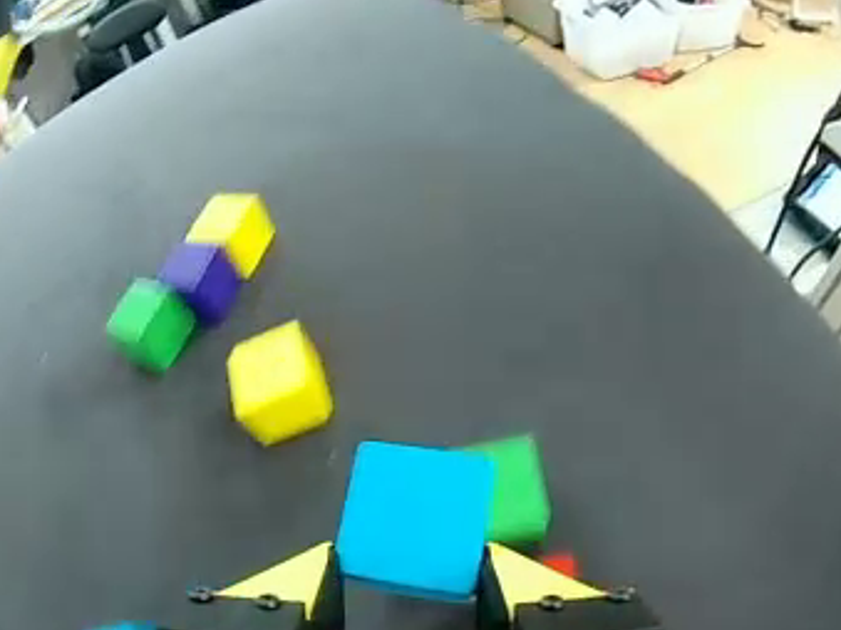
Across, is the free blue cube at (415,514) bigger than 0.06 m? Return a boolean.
false
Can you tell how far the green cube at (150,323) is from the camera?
0.234 m
